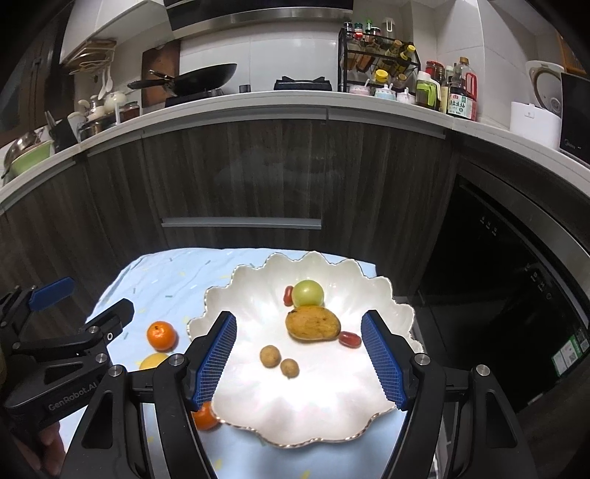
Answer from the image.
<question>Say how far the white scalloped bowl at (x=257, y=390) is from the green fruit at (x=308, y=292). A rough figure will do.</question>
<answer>156 millimeters</answer>
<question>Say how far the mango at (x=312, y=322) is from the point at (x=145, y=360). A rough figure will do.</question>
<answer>234 millimeters</answer>
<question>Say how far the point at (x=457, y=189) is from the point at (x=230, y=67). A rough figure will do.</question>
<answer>930 millimeters</answer>
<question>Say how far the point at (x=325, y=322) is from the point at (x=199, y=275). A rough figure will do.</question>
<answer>270 millimeters</answer>
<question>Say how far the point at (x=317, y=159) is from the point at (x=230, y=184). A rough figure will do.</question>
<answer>274 millimeters</answer>
